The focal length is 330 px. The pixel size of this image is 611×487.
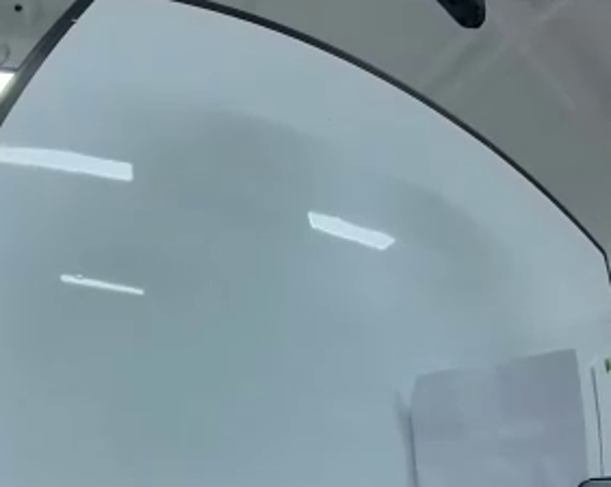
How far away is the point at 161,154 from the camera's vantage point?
257 mm

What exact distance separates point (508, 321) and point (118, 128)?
1.512ft

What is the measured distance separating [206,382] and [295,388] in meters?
0.066

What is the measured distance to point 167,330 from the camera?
198 millimetres

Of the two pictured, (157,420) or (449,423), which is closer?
(157,420)

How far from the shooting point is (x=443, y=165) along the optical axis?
438 millimetres

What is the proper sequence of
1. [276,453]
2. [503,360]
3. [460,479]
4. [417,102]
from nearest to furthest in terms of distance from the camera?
[276,453], [460,479], [503,360], [417,102]

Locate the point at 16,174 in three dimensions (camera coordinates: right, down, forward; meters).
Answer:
(-0.209, -0.068, 0.198)

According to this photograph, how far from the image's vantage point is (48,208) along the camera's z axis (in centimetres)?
19.8

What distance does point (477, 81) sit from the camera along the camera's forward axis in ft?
5.190

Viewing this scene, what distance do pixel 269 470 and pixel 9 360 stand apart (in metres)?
0.190

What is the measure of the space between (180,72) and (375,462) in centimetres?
39.5

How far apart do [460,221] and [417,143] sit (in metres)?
0.111

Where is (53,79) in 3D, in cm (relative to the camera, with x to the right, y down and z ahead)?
(-21.5, -16.6, 24.8)

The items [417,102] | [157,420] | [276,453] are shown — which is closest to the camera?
[157,420]

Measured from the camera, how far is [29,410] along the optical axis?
136mm

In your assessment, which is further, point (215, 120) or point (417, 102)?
point (417, 102)

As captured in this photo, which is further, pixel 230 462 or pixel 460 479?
pixel 460 479

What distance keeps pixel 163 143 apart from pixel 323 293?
0.180 meters

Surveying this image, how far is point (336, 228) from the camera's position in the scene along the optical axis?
302 mm

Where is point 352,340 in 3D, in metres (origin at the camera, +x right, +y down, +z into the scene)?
(0.039, 0.077, 0.259)

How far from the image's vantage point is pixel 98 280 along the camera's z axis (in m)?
0.193

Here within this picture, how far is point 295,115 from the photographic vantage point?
13.62 inches
